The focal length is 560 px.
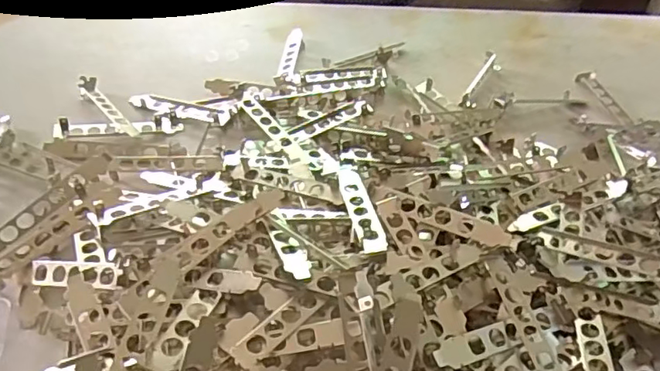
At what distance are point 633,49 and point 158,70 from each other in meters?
0.61

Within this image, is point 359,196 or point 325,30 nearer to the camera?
point 359,196

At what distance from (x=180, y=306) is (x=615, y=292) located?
31.8cm

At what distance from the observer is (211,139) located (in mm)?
559

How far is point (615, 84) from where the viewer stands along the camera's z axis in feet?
2.24

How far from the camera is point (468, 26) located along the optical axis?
0.77 meters

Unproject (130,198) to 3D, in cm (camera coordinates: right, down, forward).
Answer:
(-16.7, 1.1, 46.9)

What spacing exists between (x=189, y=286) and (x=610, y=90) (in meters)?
0.55

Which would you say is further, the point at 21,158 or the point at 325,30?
the point at 325,30

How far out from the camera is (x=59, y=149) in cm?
52.7

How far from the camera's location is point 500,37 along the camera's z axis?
2.446 ft

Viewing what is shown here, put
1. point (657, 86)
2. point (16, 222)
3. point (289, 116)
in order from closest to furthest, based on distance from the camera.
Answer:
point (16, 222) → point (289, 116) → point (657, 86)

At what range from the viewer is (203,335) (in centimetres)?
34.3

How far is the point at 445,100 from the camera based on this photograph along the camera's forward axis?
24.32 inches

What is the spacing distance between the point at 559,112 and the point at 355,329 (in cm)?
41.6

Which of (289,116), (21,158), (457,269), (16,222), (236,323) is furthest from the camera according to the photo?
(289,116)

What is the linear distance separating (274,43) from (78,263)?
38.8 centimetres

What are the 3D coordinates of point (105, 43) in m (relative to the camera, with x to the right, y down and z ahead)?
(-0.265, -0.167, 0.659)

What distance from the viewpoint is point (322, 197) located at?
18.35 inches

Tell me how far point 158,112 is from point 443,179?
11.84 inches

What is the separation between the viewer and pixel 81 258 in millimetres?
421

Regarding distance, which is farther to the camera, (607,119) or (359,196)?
(607,119)

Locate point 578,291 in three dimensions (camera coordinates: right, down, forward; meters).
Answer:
(0.185, 0.079, 0.417)
